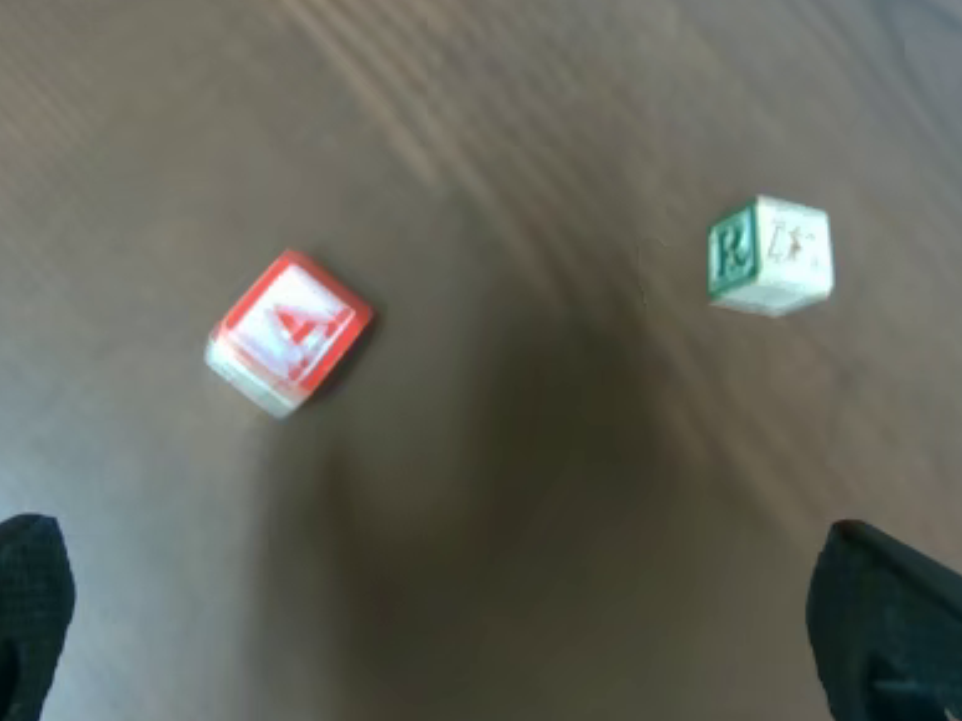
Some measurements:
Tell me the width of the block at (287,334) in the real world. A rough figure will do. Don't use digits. thirty millimetres
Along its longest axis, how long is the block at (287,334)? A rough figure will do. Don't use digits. forty-two millimetres
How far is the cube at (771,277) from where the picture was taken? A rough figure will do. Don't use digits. two hundred seventy-seven millimetres
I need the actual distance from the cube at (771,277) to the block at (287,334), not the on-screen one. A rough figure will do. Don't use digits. one hundred sixty-seven millimetres
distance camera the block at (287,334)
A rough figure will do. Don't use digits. two hundred sixteen millimetres
